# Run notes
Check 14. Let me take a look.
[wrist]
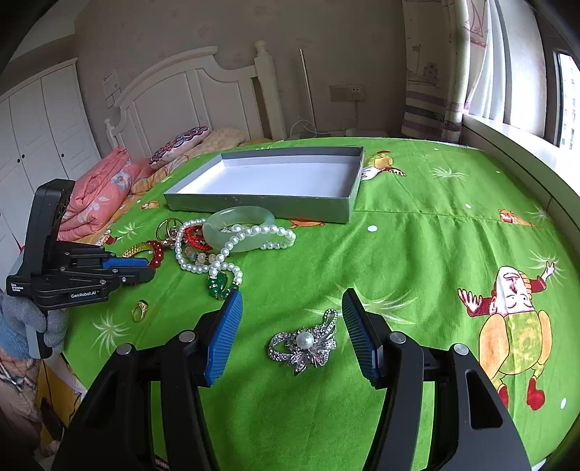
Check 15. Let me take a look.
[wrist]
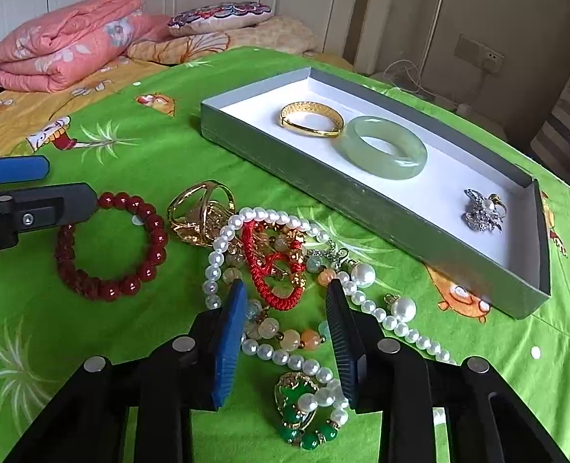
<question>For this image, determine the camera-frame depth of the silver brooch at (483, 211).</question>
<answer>20.5 centimetres.</answer>
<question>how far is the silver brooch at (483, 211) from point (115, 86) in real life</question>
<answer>87.6 centimetres.</answer>
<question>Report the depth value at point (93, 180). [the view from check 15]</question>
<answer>19.1 centimetres.</answer>
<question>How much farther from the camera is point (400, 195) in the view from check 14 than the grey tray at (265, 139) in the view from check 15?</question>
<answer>6.2 centimetres.</answer>
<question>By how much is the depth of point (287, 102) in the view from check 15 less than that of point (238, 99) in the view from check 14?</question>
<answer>72.0 centimetres.</answer>
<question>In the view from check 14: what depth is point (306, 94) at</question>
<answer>96.6 centimetres.</answer>
